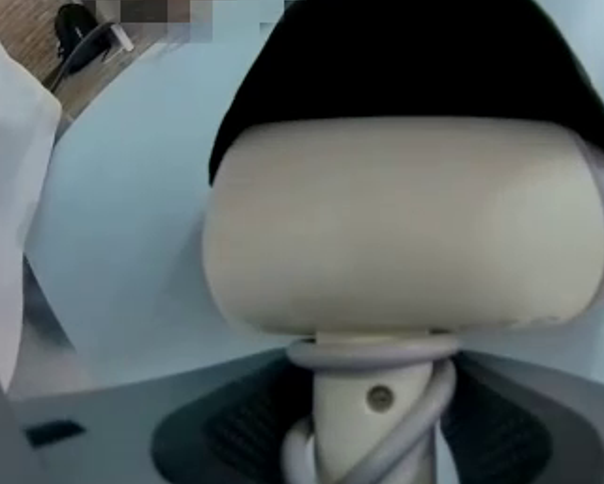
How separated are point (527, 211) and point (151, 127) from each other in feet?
0.915

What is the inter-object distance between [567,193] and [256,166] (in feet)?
0.299

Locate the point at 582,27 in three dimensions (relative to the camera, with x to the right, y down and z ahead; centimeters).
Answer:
(29.8, -24.0, 16.1)

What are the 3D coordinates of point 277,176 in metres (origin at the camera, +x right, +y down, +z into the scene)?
(-0.007, -0.019, 0.082)

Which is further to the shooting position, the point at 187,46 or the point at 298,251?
the point at 187,46

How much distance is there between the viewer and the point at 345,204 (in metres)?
0.075

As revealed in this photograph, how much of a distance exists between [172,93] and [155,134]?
0.150 ft

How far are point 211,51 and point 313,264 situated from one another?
28.1 centimetres

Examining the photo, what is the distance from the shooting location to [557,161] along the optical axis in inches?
2.18

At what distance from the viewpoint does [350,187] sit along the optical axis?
7.4 cm

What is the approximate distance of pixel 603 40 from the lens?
14.9cm

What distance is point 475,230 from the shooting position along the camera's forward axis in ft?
0.204

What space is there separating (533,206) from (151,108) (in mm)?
297

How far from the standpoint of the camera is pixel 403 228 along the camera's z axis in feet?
0.223

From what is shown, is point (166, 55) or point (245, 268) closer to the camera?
point (245, 268)

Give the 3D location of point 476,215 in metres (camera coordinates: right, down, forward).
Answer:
(0.043, -0.006, 0.062)

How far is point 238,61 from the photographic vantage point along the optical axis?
0.789 ft

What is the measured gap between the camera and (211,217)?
91 mm

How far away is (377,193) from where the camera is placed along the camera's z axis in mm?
71
